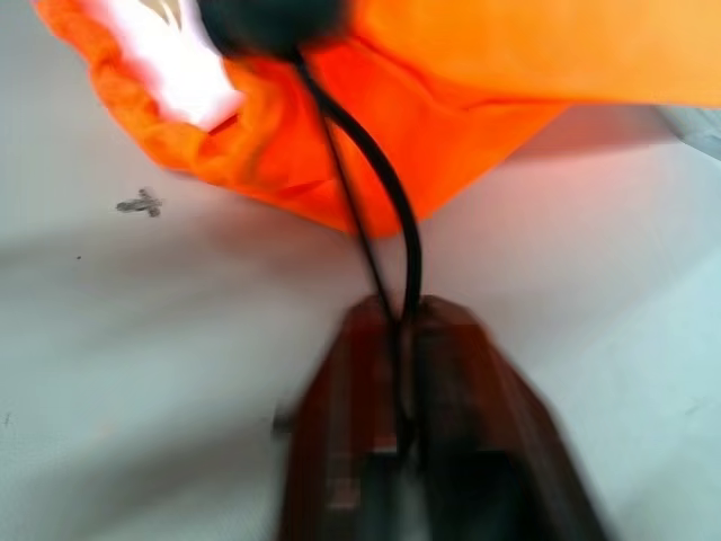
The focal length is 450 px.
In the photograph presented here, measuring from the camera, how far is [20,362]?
0.08 meters

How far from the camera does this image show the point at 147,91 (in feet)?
0.36

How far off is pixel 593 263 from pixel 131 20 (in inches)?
5.58

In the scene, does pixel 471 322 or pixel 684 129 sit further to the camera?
pixel 684 129

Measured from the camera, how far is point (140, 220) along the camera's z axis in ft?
0.34

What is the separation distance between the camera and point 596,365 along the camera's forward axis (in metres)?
0.11

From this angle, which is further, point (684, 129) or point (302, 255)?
point (684, 129)

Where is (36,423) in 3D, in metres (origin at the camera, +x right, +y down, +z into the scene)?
(-0.057, 0.027, 0.078)

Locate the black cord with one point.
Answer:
(390,197)

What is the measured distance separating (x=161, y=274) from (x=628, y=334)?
11.9 centimetres

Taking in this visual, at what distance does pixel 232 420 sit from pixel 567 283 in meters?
0.09

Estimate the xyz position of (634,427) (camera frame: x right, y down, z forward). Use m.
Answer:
(0.065, 0.037, 0.103)

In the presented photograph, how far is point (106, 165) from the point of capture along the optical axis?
0.11m

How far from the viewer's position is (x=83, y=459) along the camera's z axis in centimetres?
7.8

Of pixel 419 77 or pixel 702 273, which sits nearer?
pixel 419 77

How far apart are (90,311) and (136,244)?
0.059 ft

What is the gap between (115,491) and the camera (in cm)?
7.7

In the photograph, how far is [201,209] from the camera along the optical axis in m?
0.11
